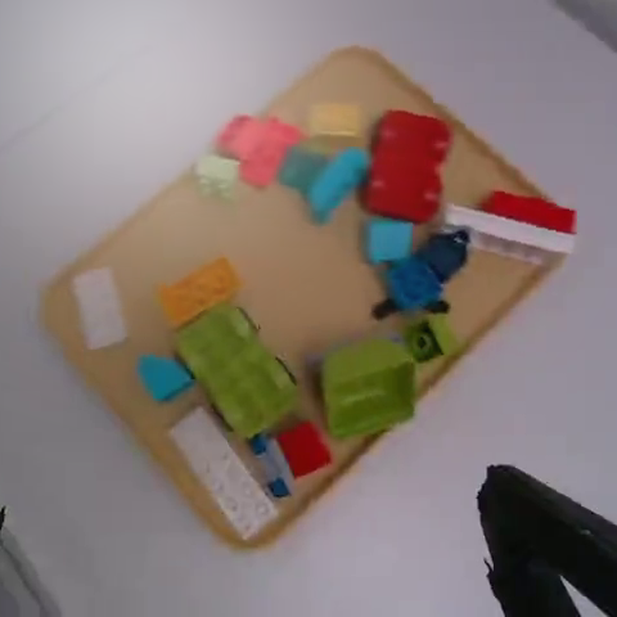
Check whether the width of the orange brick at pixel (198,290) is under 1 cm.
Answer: no
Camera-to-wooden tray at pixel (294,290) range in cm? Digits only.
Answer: 41.1
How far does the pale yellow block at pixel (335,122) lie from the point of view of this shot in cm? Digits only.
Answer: 43.0
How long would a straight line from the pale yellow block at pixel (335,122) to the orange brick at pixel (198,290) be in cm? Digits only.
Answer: 18.9
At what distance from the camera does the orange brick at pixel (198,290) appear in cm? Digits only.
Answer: 39.1
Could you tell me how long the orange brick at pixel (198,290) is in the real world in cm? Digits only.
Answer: 6.4
